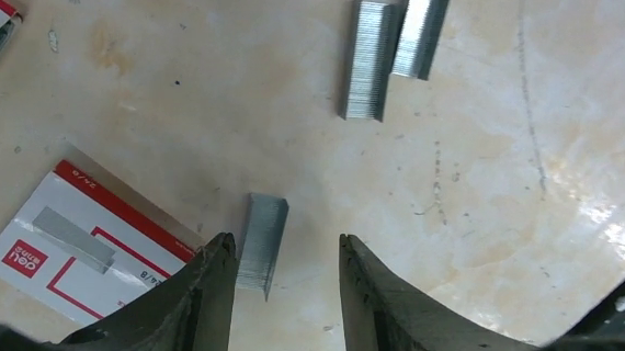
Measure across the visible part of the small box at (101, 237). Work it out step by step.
True span: about 4.4 cm
Edges: (52, 307), (134, 192)
Span in pixels = sqrt((134 - 52)^2 + (307 - 192)^2) = 141 px
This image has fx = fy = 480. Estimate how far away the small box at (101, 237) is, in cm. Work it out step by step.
Distance from the camera = focal length * true span / span in pixels = 480 * 4.4 / 141 = 15.0 cm
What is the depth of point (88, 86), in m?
0.14
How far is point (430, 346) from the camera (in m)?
0.07
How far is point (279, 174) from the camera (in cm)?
15.9
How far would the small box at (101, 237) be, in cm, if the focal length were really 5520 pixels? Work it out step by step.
Distance from the camera = focal length * true span / span in pixels = 5520 * 4.4 / 141 = 172.3 cm
